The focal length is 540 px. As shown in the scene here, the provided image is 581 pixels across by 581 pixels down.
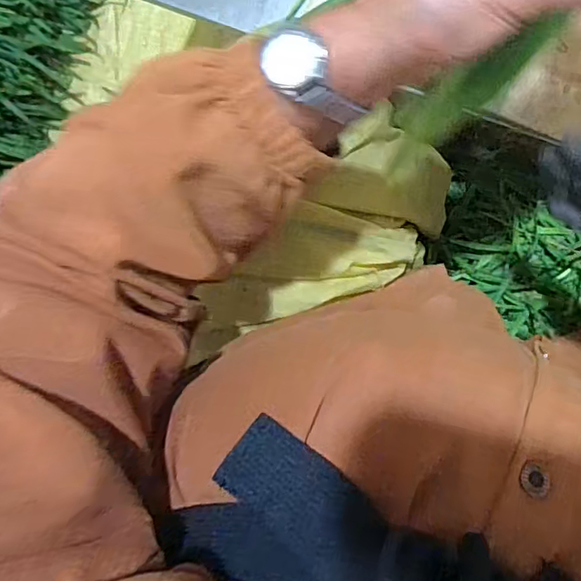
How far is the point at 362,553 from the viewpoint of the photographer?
22.3 cm

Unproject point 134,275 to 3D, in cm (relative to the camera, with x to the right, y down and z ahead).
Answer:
(-7.2, -1.0, 28.6)

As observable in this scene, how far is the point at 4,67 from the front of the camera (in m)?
0.852

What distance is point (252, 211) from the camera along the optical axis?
27.6cm

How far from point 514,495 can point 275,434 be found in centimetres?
10.5

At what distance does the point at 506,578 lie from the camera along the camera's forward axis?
21.3 cm

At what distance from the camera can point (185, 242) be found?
277mm

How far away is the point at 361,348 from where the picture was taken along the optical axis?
275mm

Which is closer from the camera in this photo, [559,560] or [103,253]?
[559,560]

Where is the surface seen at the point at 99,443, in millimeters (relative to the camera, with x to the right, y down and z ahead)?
(-69, 55, 236)

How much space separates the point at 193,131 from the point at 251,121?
0.024 meters

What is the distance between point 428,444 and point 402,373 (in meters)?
0.035

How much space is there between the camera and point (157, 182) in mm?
249

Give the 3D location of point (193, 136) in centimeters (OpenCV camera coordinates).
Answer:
(-4.0, -6.6, 23.6)

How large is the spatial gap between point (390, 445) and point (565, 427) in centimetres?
7.8

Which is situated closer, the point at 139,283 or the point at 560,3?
the point at 560,3

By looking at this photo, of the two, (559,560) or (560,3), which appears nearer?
(560,3)

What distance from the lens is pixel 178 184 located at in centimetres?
24.8

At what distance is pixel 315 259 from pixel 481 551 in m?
0.235

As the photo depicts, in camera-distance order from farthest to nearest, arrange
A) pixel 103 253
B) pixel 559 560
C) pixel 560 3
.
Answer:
pixel 103 253 > pixel 559 560 > pixel 560 3

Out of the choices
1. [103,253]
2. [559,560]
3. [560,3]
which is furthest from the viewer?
[103,253]

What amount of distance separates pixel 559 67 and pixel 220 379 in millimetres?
364

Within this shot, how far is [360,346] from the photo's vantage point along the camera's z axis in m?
0.276
